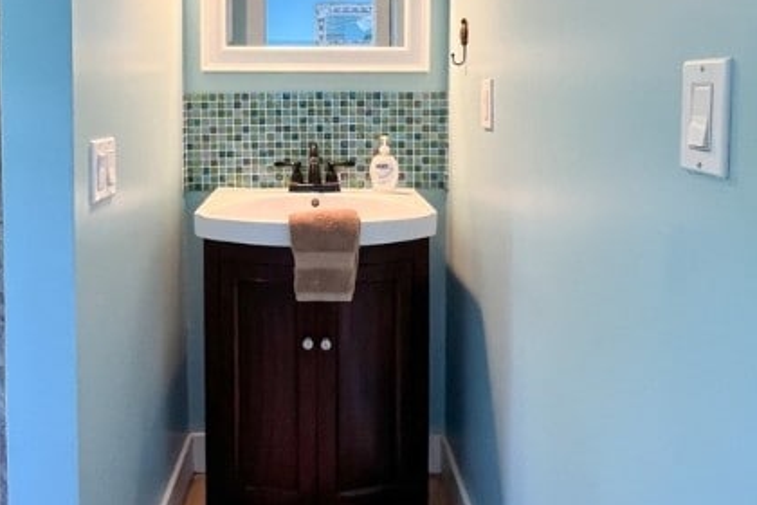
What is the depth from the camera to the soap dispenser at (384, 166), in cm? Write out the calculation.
Opposite edges: (384, 135), (384, 191)
Actual span across the line of sight: about 16.9 cm
Span in pixels = 191 - 135 = 56 px
Focal length: about 920 px
Depth = focal length * actual span / span in pixels = 920 * 16.9 / 56 = 277.6 cm
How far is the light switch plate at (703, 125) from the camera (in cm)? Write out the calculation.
Opposite edges: (706, 58), (703, 175)
Actual span across the line of sight: about 11.5 cm
Span in pixels = sqrt((706 - 703)^2 + (175 - 58)^2) = 117 px
Depth = focal length * actual span / span in pixels = 920 * 11.5 / 117 = 90.4 cm
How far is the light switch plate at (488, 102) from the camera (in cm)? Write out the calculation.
Opposite edges: (488, 78), (487, 131)
Actual span across the line of sight: about 12.5 cm
Span in pixels = sqrt((488 - 487)^2 + (131 - 78)^2) = 53 px
Depth = focal length * actual span / span in pixels = 920 * 12.5 / 53 = 217.0 cm
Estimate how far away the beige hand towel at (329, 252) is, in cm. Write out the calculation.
Opposite edges: (320, 203), (320, 302)
Actual span across the line of sight: about 23.3 cm
Span in pixels = 302 - 203 = 99 px
Depth = focal length * actual span / span in pixels = 920 * 23.3 / 99 = 216.5 cm
